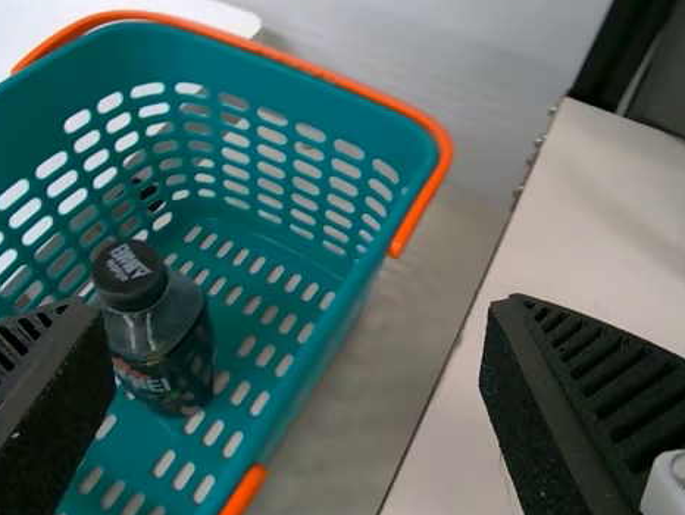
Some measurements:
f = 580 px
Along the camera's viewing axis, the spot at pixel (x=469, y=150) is 779 mm out.
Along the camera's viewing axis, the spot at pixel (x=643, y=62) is 418 mm out.
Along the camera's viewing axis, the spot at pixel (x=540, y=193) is 407 mm out.
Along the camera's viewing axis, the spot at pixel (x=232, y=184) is 513 mm out.
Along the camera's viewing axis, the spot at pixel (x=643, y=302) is 360 mm out.
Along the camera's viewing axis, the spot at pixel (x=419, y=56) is 707 mm out.
